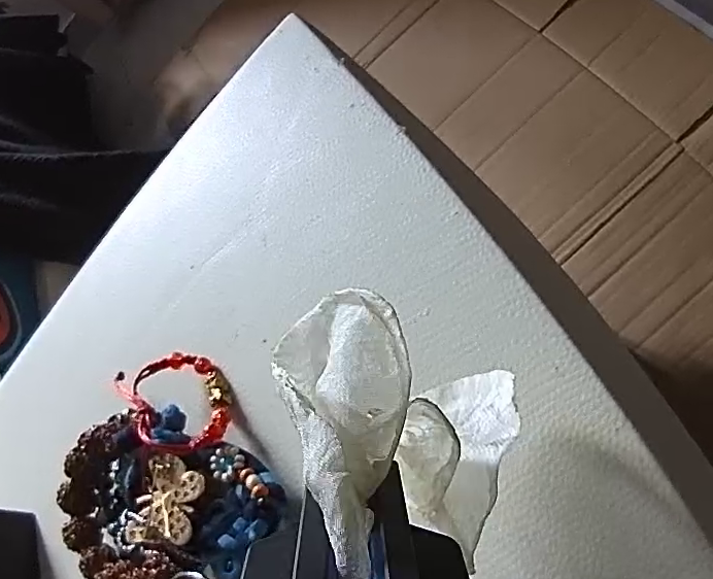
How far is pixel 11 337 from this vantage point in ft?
2.126

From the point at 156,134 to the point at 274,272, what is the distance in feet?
3.447

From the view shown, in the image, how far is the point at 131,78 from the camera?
4.382ft

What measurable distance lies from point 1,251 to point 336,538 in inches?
30.16

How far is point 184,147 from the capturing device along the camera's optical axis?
1.022 feet

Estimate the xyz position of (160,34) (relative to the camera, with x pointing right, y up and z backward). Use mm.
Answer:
(-442, 584, -1318)

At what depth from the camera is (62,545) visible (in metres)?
0.290

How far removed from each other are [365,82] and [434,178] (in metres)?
0.067

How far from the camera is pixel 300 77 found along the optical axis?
27.1cm

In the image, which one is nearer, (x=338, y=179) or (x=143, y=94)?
(x=338, y=179)

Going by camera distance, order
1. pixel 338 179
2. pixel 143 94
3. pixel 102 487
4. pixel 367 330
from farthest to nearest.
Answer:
pixel 143 94 → pixel 102 487 → pixel 338 179 → pixel 367 330

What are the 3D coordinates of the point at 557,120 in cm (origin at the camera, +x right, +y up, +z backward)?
(23.1, 19.6, -68.7)

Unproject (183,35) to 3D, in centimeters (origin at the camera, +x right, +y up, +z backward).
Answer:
(-36.6, 54.8, -125.3)

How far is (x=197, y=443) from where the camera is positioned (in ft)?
0.730

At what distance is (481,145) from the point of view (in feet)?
2.421

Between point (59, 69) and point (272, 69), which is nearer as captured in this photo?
point (272, 69)

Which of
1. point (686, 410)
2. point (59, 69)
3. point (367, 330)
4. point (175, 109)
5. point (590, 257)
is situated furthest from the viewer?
point (175, 109)

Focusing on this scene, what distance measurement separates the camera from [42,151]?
0.815 metres

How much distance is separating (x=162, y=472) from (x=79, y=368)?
0.408 feet

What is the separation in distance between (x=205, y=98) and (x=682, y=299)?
894 millimetres

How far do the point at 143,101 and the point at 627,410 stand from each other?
4.270ft

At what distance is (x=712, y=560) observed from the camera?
0.127 m

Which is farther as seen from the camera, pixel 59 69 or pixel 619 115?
pixel 59 69
